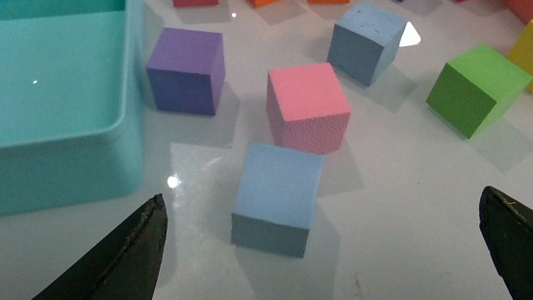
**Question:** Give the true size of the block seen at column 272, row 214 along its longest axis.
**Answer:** It's 3.2 in long.

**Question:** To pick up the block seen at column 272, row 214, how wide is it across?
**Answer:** Probably around 2.1 in.

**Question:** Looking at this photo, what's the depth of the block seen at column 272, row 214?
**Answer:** Maybe 10.2 in.

